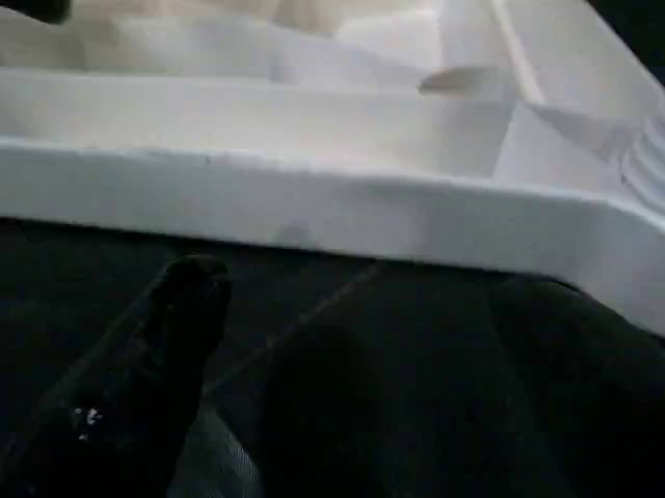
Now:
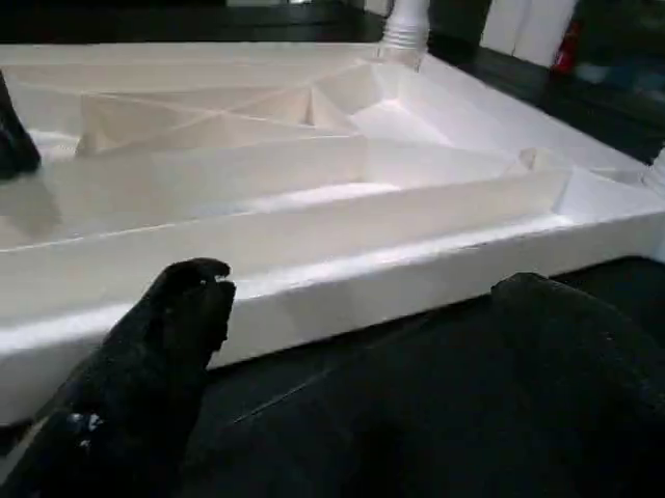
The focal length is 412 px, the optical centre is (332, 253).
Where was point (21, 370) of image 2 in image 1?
out of view
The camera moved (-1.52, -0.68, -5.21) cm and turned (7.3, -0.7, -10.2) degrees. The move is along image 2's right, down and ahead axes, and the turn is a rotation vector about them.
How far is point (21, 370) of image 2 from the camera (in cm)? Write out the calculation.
Same point in image 1: out of view, so can't triangulate
Estimated depth ≈ 12.8 cm
